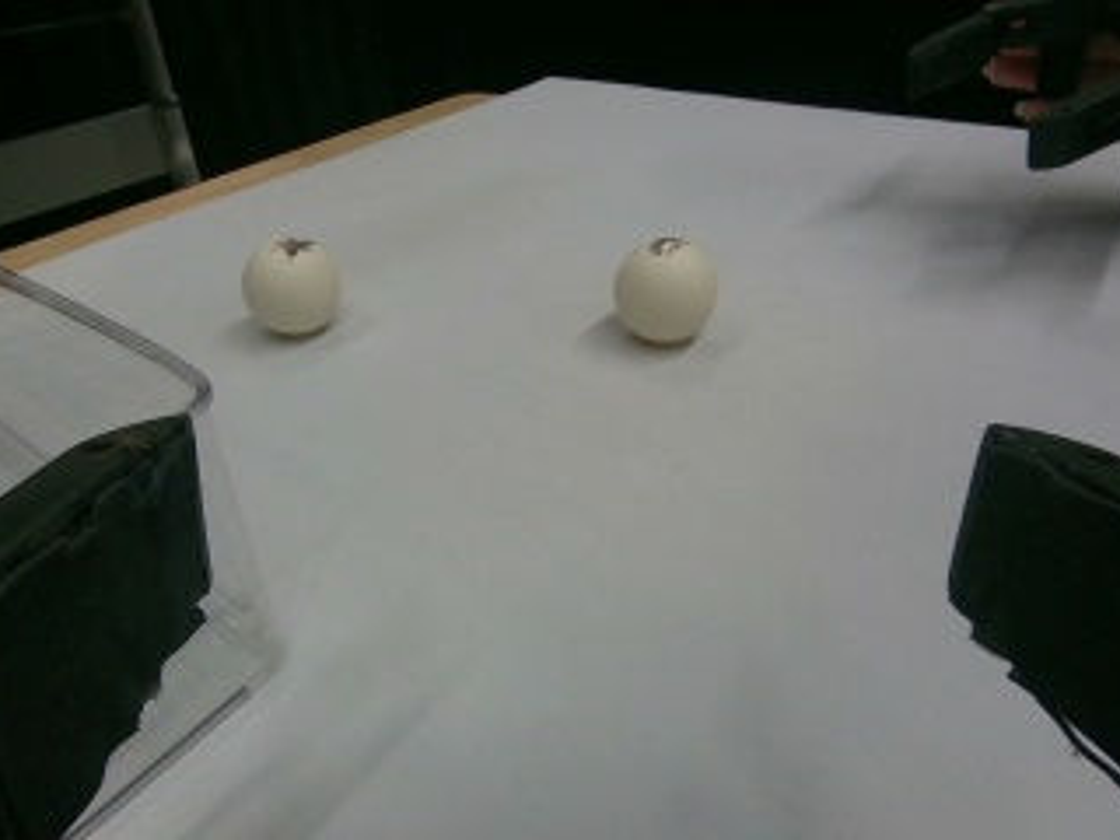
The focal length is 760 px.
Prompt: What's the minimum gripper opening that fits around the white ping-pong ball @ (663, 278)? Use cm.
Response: About 3.8 centimeters.

